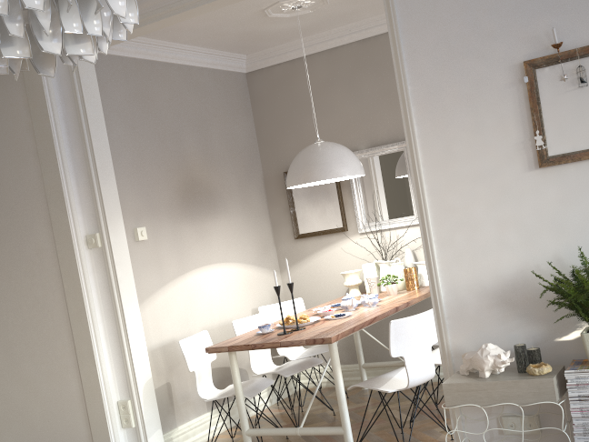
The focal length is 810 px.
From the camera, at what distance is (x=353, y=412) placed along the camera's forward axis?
5610 millimetres

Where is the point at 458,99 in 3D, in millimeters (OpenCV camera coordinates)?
(751, -553, 3731)

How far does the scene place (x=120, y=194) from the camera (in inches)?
205

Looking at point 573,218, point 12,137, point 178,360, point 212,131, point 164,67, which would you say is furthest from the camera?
point 212,131

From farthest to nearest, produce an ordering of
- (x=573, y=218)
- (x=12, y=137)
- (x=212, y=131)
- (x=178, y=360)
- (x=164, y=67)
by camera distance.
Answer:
(x=212, y=131), (x=164, y=67), (x=178, y=360), (x=12, y=137), (x=573, y=218)

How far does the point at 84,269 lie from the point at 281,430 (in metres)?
1.51

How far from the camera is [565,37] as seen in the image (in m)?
3.48

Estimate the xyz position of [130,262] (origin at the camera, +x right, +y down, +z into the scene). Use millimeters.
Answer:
(-1012, 256, 4965)

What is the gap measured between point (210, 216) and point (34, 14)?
4794 mm

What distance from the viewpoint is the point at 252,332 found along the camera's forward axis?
509cm

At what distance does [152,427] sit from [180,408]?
1.64 feet

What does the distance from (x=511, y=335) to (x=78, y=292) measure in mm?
2553

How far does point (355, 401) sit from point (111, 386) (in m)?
1.92

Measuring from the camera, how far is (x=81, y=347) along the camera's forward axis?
484cm

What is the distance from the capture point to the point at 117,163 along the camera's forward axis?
524 centimetres

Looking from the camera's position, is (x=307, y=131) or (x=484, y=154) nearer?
(x=484, y=154)

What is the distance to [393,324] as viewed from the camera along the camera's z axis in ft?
14.1

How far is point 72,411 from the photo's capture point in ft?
16.2

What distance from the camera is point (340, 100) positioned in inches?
251

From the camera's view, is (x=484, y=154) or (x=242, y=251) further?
(x=242, y=251)

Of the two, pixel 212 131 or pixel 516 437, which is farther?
pixel 212 131

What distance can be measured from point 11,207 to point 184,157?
1.32 metres

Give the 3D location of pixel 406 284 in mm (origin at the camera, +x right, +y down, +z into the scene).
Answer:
(830, 468, 5940)
